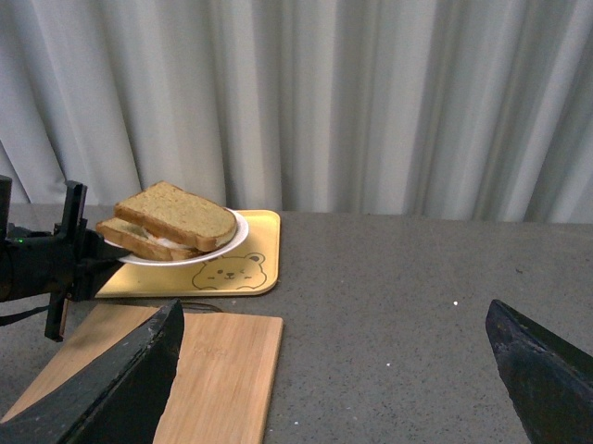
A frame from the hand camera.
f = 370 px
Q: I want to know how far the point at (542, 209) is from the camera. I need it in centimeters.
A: Depth: 70.3 cm.
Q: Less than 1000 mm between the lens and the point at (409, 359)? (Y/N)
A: Y
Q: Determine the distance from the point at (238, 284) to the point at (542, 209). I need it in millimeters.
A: Just about 594 mm.
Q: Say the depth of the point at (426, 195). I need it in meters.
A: 0.721 m or so.
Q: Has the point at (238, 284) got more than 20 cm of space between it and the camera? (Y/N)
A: Y
